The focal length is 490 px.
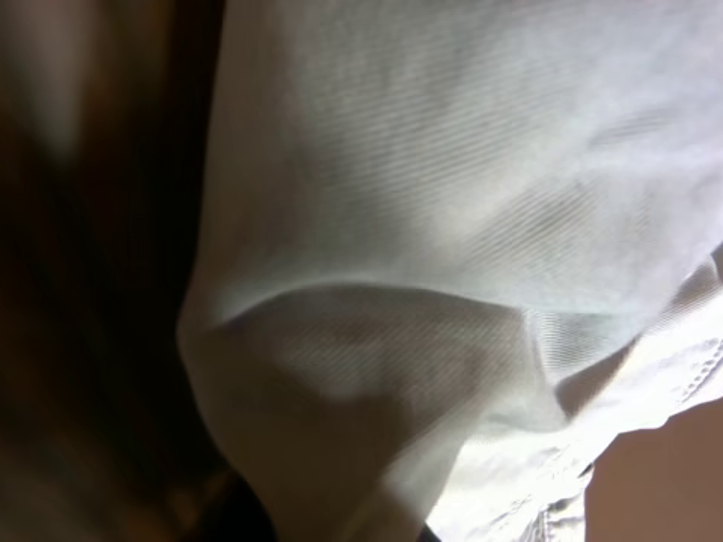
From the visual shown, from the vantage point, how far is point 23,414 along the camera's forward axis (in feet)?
0.206

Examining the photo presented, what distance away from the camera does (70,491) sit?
75 millimetres

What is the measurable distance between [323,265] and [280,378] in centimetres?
1.7

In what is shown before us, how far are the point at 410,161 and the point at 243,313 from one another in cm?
3.0

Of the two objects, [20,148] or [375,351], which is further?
[375,351]

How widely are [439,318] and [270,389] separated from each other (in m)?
0.027

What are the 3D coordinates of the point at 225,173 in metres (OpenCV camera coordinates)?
(-0.017, -0.012, 0.061)

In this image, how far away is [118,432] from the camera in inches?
2.99

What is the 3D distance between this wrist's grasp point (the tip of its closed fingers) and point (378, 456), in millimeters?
30

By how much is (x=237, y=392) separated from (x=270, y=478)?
0.012 m

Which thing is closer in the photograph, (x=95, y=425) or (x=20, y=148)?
(x=20, y=148)

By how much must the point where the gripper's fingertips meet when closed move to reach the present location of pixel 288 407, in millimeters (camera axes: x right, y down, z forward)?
(-1, -15, -27)

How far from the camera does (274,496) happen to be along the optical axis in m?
0.063

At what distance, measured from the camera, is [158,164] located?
59 mm

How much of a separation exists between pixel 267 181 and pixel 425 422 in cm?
4.1

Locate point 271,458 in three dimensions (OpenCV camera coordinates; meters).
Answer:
(-0.012, 0.026, 0.066)

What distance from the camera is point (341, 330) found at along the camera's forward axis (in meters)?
0.069

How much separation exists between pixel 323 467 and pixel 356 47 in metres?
0.053

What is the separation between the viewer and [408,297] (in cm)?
7.3

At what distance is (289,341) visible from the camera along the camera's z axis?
0.068 meters

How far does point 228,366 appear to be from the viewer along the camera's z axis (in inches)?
2.68

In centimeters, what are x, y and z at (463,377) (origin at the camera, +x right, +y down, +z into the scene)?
(1.5, 1.6, 7.5)
